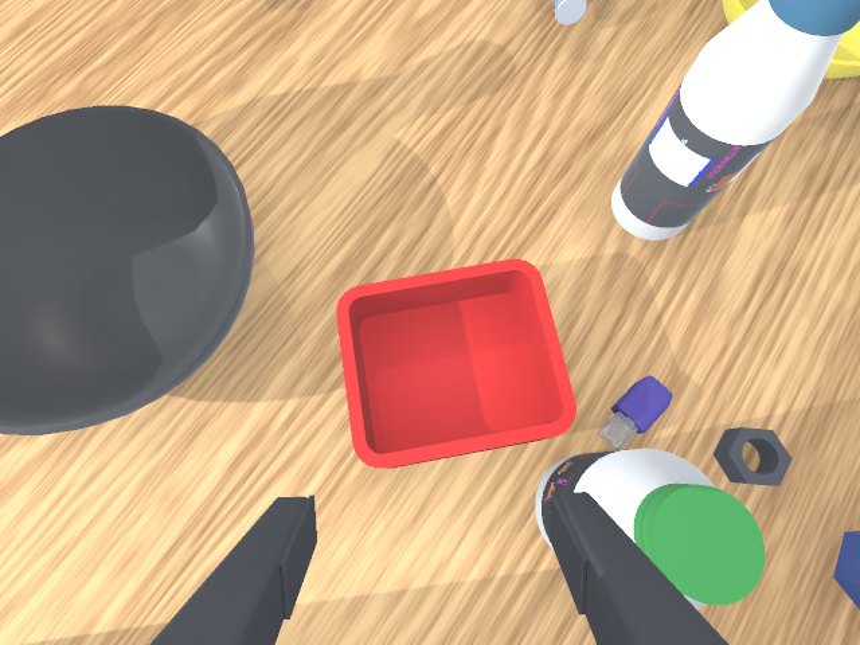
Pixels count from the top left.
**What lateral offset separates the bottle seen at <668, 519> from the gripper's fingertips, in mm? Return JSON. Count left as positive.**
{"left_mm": -65}

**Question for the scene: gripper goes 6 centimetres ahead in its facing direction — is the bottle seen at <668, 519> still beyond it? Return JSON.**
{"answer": false}

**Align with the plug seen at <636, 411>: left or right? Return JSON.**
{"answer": "right"}

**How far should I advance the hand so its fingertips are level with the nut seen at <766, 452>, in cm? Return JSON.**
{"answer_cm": 12}

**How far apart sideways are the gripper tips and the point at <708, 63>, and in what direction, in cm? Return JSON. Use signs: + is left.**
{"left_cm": -11}

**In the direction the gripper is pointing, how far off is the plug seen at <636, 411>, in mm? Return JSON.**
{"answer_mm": 127}

